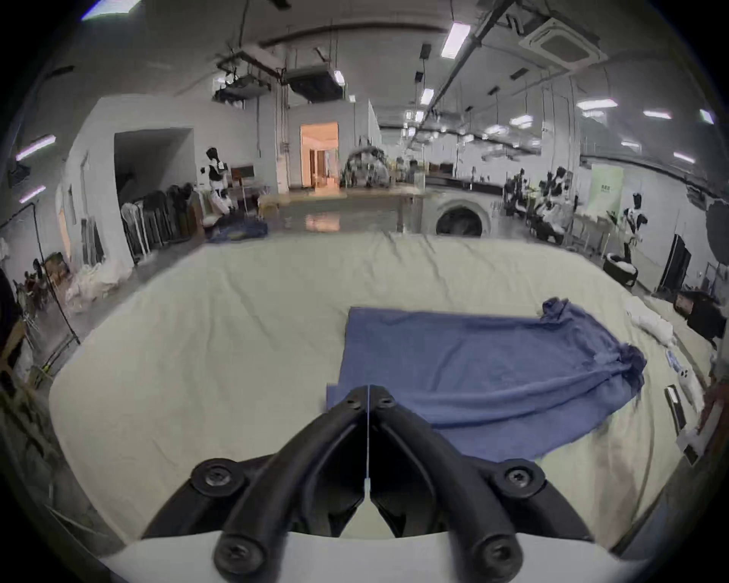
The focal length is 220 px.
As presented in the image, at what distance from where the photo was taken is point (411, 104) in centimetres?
532.2

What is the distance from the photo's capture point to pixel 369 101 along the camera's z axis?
449.7 cm

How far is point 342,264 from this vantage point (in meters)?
0.61

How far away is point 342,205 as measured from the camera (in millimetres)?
978

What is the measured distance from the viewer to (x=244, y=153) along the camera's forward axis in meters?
4.33

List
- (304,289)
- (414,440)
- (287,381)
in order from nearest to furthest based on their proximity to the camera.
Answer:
(414,440), (287,381), (304,289)

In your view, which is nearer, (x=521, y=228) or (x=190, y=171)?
(x=190, y=171)

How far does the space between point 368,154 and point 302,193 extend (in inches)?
17.61

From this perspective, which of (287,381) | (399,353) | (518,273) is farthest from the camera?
(518,273)

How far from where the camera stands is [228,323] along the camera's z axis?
1.197ft

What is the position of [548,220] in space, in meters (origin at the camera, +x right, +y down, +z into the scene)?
(3.557, -1.385, 3.066)

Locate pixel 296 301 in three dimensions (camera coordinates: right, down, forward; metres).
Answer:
(-0.144, 0.020, 0.440)

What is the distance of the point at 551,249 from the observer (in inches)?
32.60

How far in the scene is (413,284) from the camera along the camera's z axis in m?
0.52

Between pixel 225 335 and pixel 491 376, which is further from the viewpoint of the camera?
pixel 225 335

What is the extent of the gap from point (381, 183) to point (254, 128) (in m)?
5.95

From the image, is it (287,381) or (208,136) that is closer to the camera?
(287,381)

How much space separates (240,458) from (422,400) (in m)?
0.24

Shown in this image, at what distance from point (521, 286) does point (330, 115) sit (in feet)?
21.75

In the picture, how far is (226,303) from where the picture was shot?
16.46 inches

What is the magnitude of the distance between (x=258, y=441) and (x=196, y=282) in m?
0.50

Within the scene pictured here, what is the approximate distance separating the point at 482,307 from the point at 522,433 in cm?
28.9

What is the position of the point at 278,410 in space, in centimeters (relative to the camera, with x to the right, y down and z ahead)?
(-11.1, 15.3, 23.8)
